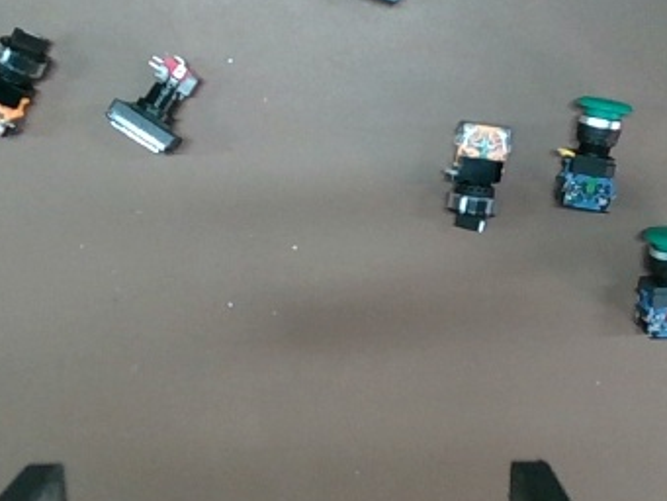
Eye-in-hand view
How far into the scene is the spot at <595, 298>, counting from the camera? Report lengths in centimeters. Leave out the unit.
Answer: 57.7
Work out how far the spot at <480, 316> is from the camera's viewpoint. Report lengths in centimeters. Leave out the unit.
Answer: 58.4
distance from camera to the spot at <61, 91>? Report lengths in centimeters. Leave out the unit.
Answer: 55.3
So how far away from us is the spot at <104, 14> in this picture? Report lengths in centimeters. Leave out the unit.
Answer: 53.9
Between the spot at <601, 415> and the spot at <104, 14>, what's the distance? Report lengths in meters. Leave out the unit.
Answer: 0.485
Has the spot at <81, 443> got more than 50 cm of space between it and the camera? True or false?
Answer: True.
